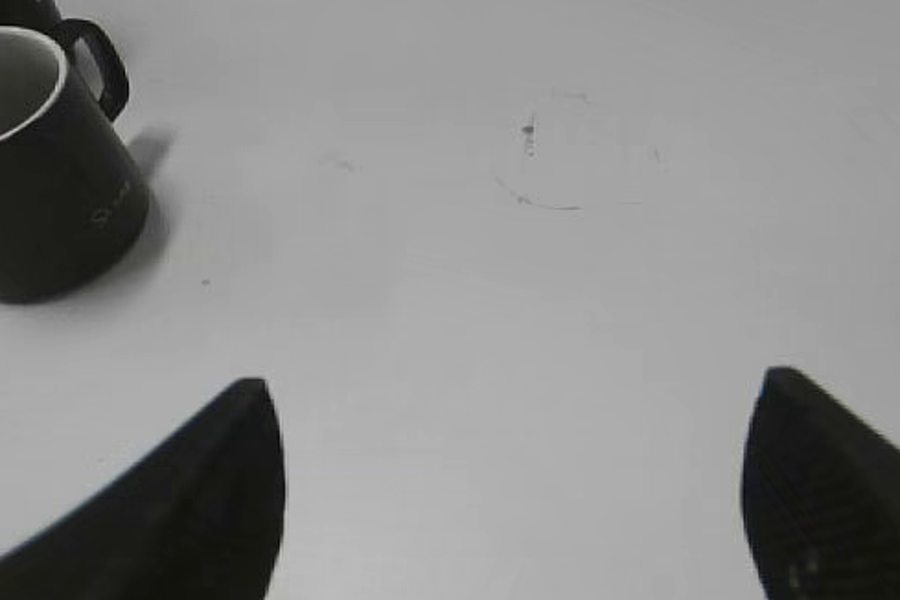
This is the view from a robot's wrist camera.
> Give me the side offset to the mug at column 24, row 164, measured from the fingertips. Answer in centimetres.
To line the gripper up with the mug at column 24, row 164, it needs to move 19cm left.
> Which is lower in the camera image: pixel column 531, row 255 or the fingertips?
The fingertips are lower in the camera image.
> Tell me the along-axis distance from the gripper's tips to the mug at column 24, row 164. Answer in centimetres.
In the gripper's forward direction, the gap from the tips to the mug at column 24, row 164 measures 24cm.
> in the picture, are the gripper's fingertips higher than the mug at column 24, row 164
No.
